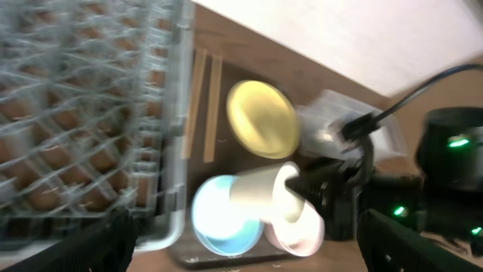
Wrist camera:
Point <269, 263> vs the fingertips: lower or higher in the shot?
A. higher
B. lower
B. lower

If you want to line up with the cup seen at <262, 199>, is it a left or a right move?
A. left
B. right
B. right

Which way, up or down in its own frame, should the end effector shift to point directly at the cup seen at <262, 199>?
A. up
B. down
B. down

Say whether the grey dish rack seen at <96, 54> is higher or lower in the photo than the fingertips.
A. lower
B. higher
B. higher

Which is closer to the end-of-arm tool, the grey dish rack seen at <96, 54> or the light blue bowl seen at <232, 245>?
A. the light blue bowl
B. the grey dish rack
A. the light blue bowl

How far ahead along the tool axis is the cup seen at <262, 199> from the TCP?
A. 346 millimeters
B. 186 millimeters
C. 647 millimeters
B. 186 millimeters

